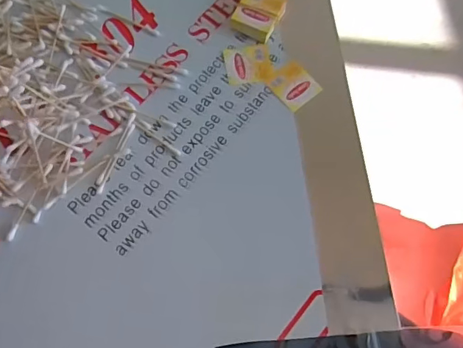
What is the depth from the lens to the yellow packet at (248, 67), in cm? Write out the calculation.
Edge pixels: (224, 64), (273, 64)
True size across the view ≈ 4.7 cm
Apparent size = 273 − 224 = 49 px
Focal length ≈ 480 px
Depth = focal length × true size ÷ apparent size = 480 × 4.7 ÷ 49 = 46.0 cm
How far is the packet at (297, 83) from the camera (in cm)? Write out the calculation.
Edge pixels: (276, 68), (308, 102)
True size across the view ≈ 4.4 cm
Apparent size = √((308 − 276)² + (102 − 68)²) = 47 px
Depth = focal length × true size ÷ apparent size = 480 × 4.4 ÷ 47 = 44.9 cm
